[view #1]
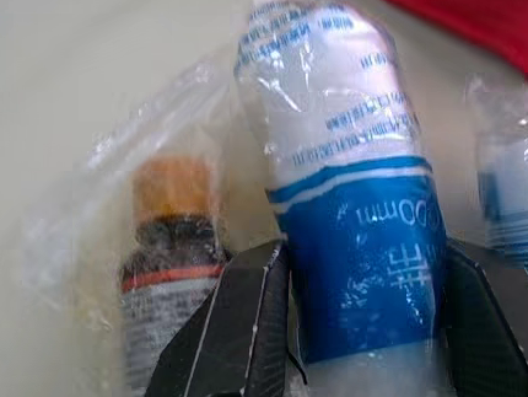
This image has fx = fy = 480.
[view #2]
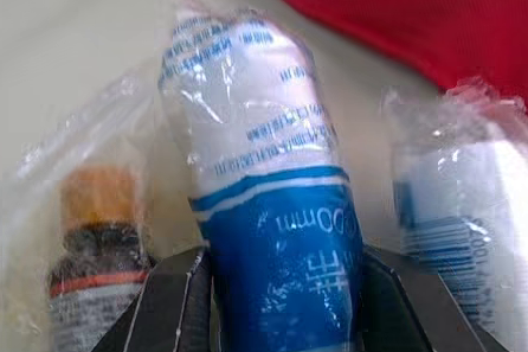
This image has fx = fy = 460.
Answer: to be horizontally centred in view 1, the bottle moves right.
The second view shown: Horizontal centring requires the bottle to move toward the right.
